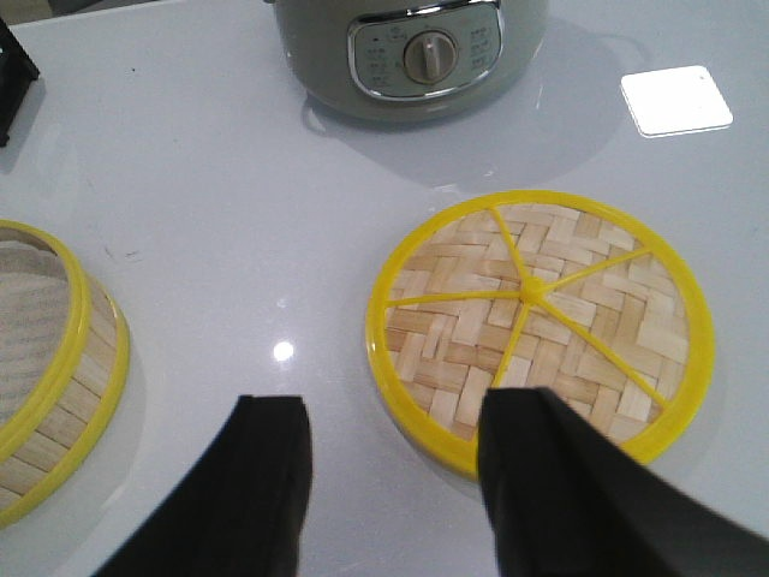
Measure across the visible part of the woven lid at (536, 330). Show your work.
Real span ≈ 21.9 cm
Edge pixels: (367, 346), (710, 315)
Apparent span = √((710 − 367)² + (346 − 315)²) = 344 px
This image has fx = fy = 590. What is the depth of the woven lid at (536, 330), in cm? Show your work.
Depth = focal length × real span / apparent span = 590 × 21.9 / 344 = 37.6 cm
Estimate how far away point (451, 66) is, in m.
0.462
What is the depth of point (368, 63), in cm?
46.4
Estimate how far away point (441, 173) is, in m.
0.505
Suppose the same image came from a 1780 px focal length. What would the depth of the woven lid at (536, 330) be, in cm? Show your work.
Depth = focal length × real span / apparent span = 1780 × 21.9 / 344 = 113.3 cm
